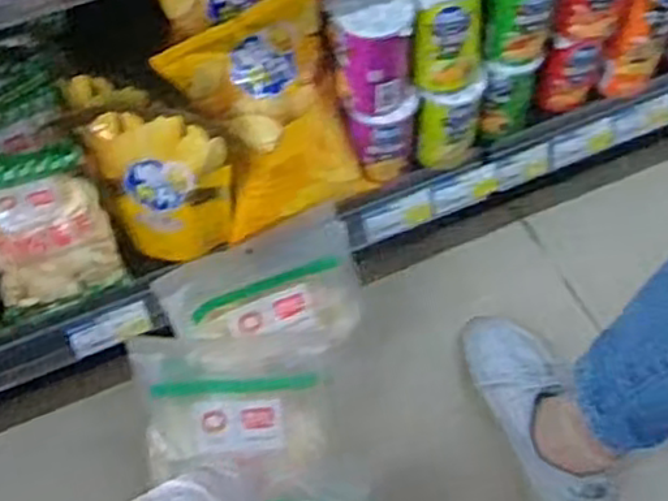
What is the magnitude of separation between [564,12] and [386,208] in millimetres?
261

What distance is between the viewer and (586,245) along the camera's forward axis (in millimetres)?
1066

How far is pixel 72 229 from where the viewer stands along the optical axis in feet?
2.54

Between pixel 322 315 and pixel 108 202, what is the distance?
232mm

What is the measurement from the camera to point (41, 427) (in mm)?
1014

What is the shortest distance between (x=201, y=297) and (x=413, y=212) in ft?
0.84

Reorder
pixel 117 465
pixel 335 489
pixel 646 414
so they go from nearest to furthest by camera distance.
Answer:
1. pixel 646 414
2. pixel 335 489
3. pixel 117 465

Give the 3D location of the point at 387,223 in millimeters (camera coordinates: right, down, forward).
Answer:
(56, -29, 922)

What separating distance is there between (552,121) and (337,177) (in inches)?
10.54

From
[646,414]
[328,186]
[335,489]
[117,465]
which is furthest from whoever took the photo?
[117,465]

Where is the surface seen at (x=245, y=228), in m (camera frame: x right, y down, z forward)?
(-0.086, -0.022, 0.856)

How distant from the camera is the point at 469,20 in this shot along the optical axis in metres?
0.79

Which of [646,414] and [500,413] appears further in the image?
[500,413]

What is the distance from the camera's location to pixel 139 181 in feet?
2.68

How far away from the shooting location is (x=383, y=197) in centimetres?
91.2

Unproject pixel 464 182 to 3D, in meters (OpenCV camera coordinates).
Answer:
(0.138, -0.072, 0.932)

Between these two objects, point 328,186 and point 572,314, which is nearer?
point 328,186

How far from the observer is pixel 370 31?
2.417ft

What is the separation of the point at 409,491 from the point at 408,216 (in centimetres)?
29.2

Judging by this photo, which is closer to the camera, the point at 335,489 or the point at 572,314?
the point at 335,489

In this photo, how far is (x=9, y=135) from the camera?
0.80m

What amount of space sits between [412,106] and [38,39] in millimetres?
372

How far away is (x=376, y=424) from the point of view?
95.7 centimetres
